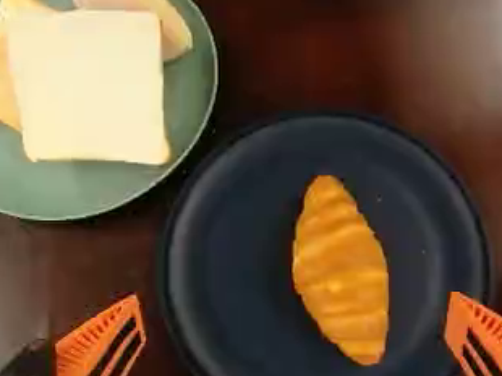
The golden ridged croissant has a width of 0.066 m.
The actual length of the golden ridged croissant is close to 0.123 m.
